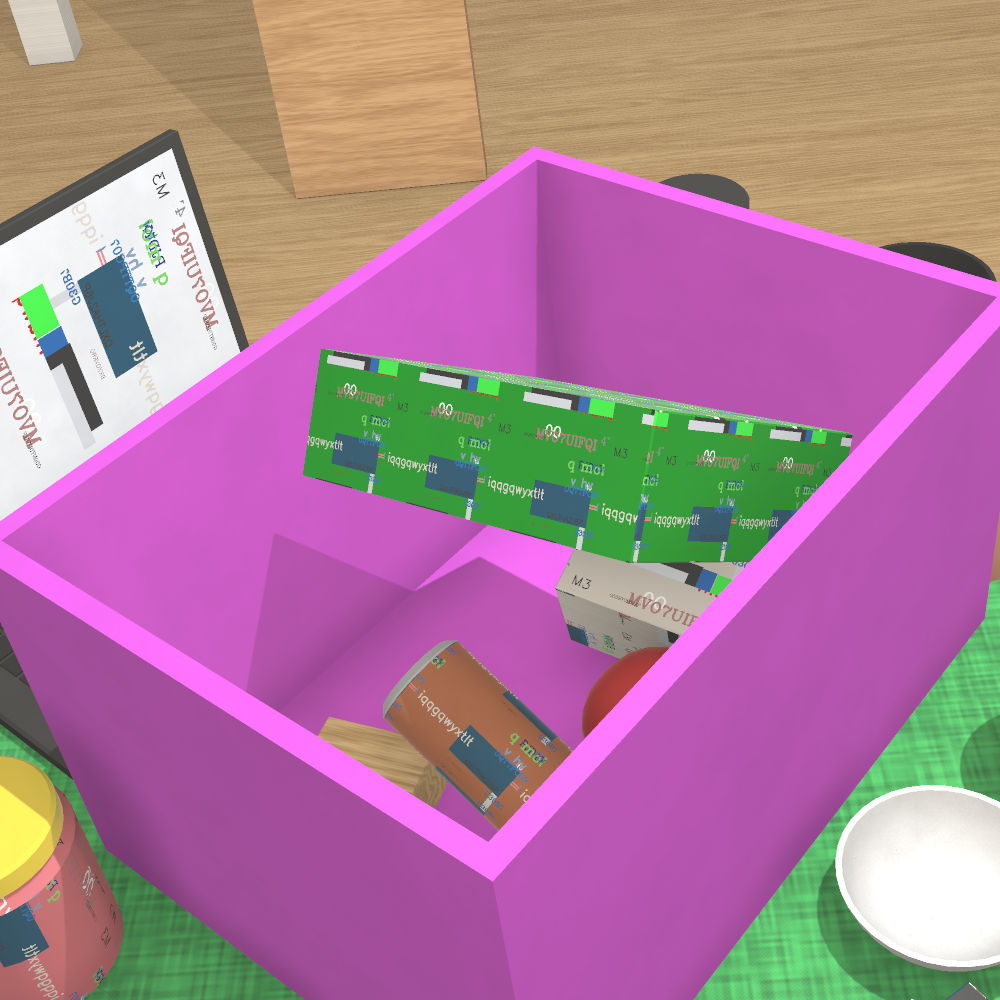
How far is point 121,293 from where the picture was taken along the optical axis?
38.99 inches

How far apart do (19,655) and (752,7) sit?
3.20m

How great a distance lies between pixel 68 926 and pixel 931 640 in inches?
17.78

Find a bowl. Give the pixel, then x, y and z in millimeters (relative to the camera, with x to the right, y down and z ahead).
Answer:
[926, 875], at (206, 181, 735)

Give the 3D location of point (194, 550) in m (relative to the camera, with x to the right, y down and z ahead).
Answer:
(-0.153, 0.025, 0.760)

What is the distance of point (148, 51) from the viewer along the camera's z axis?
3736 mm

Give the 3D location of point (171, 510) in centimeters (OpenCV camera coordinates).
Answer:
(-15.9, 0.5, 73.7)

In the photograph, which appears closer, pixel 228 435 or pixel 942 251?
pixel 228 435

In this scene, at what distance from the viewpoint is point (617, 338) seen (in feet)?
2.98

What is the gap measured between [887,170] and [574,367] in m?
2.17

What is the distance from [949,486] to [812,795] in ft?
0.53

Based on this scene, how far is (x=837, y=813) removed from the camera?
77.2 cm

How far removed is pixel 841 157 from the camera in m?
2.99

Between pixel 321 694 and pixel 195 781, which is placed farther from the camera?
pixel 321 694

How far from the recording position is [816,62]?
3.30m

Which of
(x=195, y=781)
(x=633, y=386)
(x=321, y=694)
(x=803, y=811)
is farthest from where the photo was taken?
(x=633, y=386)

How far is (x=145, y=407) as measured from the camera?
1.03 meters

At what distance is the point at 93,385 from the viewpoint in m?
0.99
